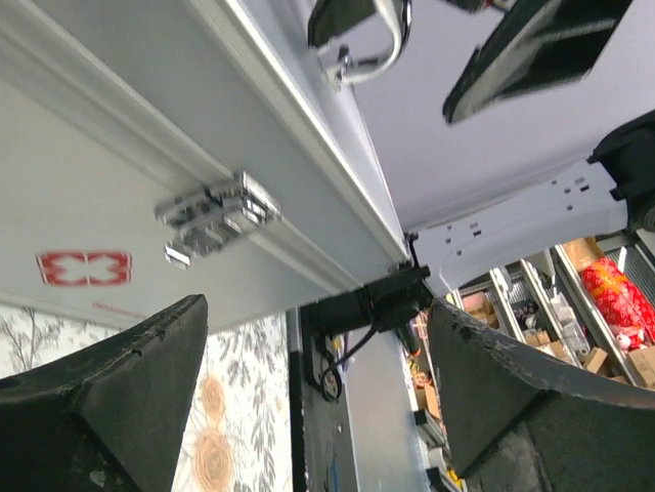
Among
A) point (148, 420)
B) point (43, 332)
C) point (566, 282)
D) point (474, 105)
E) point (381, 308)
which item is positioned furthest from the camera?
point (566, 282)

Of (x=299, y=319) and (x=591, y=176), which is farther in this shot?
(x=299, y=319)

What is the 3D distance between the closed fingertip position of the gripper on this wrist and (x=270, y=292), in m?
0.089

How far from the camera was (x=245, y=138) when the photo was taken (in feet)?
0.422

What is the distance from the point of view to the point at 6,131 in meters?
0.104

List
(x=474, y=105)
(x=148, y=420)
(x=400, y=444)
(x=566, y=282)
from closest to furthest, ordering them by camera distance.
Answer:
(x=148, y=420), (x=474, y=105), (x=400, y=444), (x=566, y=282)

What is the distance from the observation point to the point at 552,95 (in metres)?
0.706

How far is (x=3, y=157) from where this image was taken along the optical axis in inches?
4.38

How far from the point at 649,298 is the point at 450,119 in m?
4.404

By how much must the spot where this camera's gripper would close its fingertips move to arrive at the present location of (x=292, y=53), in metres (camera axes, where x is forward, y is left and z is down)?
(0.013, 0.008, -0.091)

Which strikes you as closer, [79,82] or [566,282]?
[79,82]

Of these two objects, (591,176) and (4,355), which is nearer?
(4,355)

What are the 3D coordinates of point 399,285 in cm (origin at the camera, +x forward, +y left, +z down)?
(46.6, -7.6, 4.2)

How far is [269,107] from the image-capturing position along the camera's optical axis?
0.120 m

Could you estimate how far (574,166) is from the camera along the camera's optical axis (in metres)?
0.431

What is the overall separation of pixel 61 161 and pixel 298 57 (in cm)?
9.3

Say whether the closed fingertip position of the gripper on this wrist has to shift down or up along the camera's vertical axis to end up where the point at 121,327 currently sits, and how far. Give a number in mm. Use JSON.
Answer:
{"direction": "down", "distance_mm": 24}

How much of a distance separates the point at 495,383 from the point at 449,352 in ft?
0.099

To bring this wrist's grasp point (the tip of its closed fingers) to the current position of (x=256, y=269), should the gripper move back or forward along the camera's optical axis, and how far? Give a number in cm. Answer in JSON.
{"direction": "forward", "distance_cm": 5.6}

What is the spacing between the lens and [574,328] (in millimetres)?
3577

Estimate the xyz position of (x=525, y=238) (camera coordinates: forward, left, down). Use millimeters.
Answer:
(435, -195, -7)

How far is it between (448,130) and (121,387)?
2.415ft

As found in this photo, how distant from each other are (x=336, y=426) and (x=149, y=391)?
41.5 centimetres

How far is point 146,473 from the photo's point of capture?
9.8 cm

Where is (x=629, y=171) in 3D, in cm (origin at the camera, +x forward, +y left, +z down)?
(40.4, -27.6, -6.8)

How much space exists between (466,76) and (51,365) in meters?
0.149

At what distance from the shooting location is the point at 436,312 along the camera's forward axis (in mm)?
135
